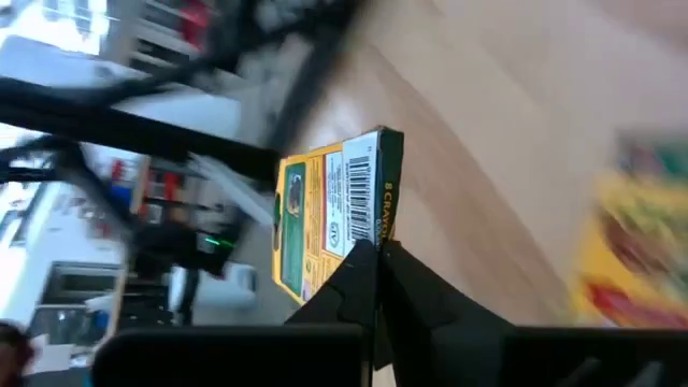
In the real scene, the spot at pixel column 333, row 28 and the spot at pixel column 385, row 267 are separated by 13.3 inches, point to point.
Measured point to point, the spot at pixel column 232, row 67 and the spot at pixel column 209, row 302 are 101.4 inches apart.
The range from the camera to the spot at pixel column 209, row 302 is 102.2 inches.
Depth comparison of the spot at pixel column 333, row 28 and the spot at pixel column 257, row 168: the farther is the spot at pixel column 257, row 168.
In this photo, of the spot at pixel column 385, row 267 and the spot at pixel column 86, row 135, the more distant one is the spot at pixel column 86, row 135.
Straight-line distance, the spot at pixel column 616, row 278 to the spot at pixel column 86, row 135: 18.0 inches.
